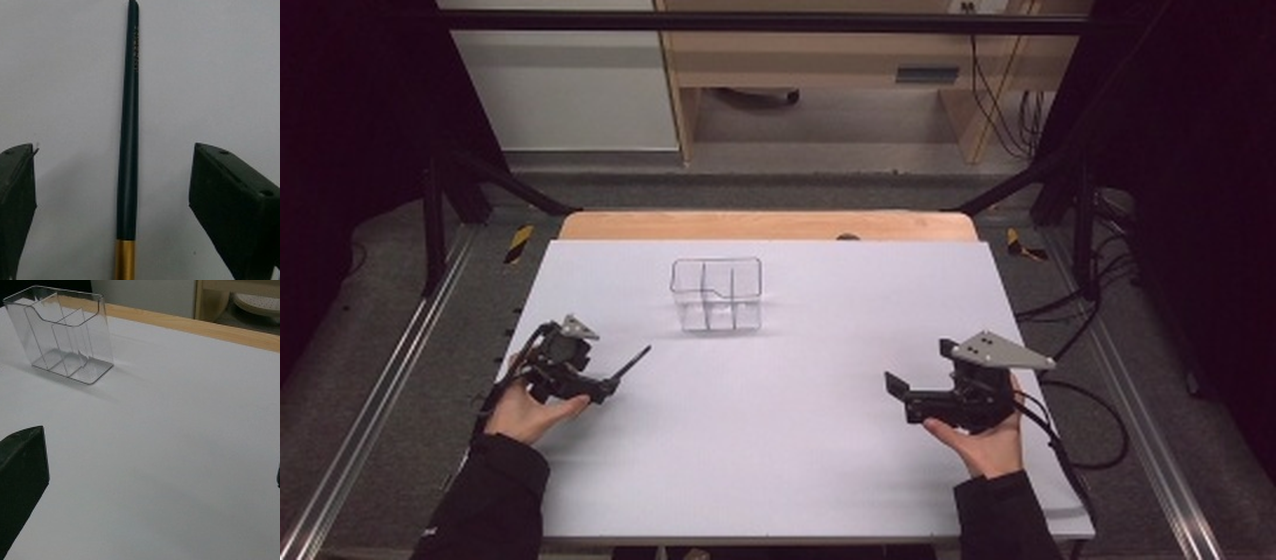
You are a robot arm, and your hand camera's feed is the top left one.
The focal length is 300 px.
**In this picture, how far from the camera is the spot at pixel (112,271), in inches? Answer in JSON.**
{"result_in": 4.6}

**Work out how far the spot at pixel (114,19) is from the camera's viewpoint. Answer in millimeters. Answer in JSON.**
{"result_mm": 146}

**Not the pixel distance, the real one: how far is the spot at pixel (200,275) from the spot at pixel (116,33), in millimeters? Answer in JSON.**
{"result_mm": 114}

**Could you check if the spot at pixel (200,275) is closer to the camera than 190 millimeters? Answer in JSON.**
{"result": true}

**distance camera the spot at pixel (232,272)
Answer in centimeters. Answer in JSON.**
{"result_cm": 8.2}

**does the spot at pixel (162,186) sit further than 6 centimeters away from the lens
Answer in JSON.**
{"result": true}

